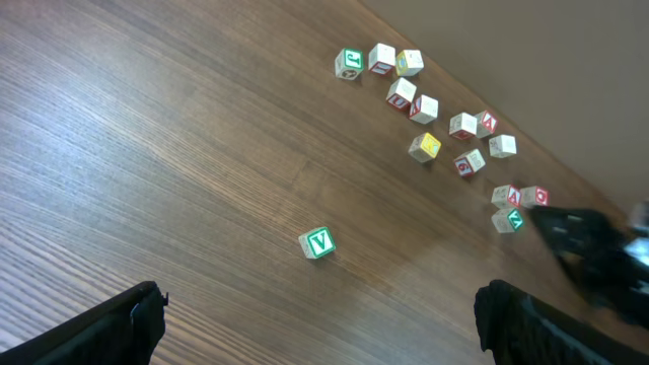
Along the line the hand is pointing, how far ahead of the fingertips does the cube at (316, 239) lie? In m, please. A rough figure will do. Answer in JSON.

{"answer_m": 0.25}

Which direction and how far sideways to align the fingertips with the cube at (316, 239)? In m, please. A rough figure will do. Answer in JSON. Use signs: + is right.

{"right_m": -0.01}

